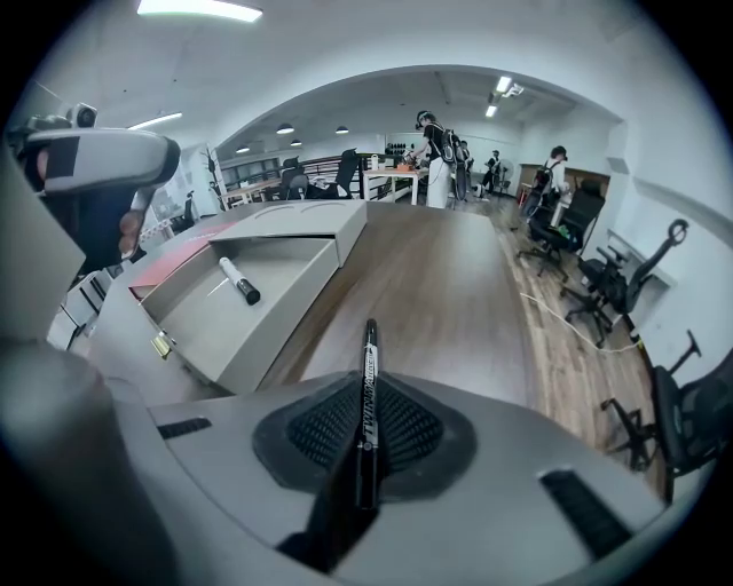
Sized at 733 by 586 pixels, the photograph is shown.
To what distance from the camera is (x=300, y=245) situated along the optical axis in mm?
208

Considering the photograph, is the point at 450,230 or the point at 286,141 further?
the point at 286,141

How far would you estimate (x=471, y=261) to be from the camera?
8.76 inches

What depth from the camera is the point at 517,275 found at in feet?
4.518

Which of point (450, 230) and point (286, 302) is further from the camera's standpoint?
point (450, 230)

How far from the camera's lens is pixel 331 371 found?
0.116 m

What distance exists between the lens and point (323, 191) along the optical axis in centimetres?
209.8

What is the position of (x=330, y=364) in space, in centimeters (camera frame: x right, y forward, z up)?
(-2.9, 12.0, -5.5)

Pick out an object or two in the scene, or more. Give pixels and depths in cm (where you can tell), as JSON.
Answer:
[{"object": "marker", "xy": [241, 279], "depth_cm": 17.4}, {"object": "box tray", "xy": [258, 321]}, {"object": "black pen", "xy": [368, 394]}]

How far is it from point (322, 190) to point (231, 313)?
2411mm

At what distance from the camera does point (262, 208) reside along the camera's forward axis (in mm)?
608

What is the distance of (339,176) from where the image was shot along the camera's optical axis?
2169 mm

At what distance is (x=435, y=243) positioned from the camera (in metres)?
0.268

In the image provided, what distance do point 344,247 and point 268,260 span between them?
0.118 m

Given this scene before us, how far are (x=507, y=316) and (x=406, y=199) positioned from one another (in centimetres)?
408.0

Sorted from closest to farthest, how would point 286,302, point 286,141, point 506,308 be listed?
point 286,302
point 506,308
point 286,141

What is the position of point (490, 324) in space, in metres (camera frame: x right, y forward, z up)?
(0.112, 0.139, -0.032)

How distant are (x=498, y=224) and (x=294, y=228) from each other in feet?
11.030
